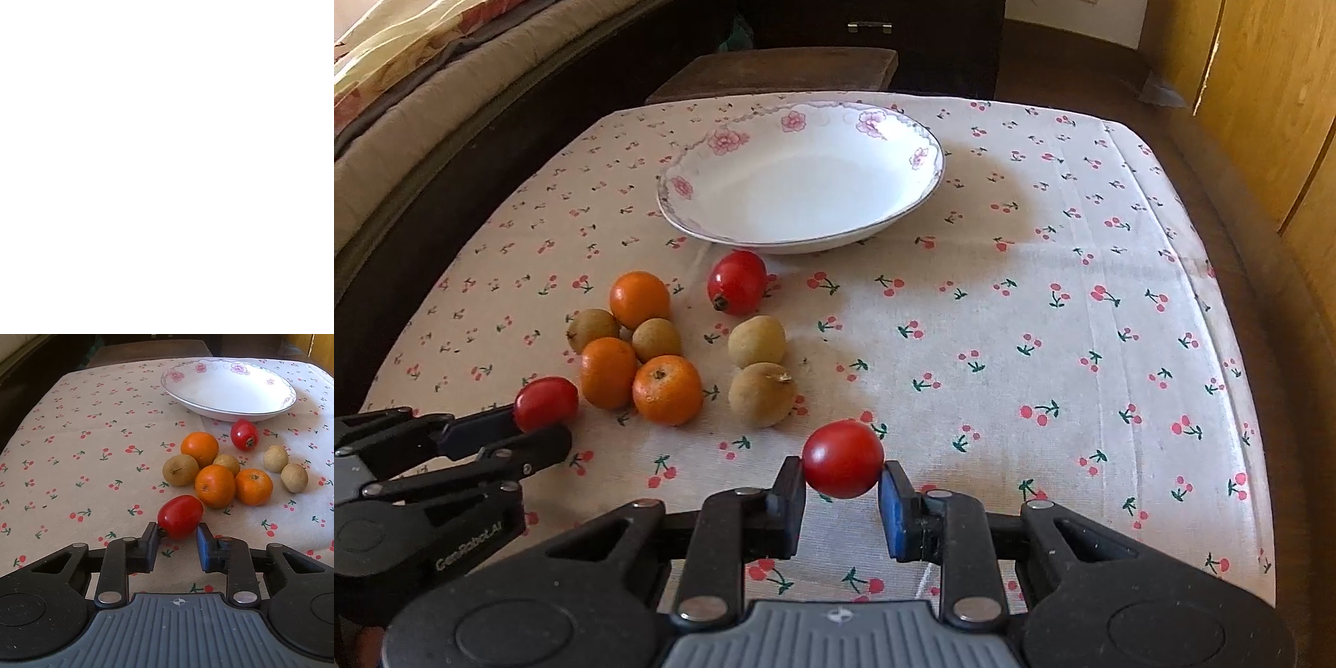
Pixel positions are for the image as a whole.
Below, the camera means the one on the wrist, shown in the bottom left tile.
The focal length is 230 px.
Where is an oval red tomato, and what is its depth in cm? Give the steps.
Pixel: (180, 516)
Opposite edges: (165, 530), (198, 499)
Size in the image = sqrt((198 - 165)^2 + (530 - 499)^2) = 45 px
Physical size ≈ 3.1 cm
Depth = focal length * physical size / size in the image = 230 * 3.1 / 45 = 15.8 cm
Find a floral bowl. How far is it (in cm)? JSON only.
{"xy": [229, 392], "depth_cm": 32.2}
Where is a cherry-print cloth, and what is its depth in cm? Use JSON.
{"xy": [72, 441], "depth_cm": 24.7}
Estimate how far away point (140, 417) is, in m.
0.280
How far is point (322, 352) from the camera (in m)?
0.808
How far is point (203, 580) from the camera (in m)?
0.147
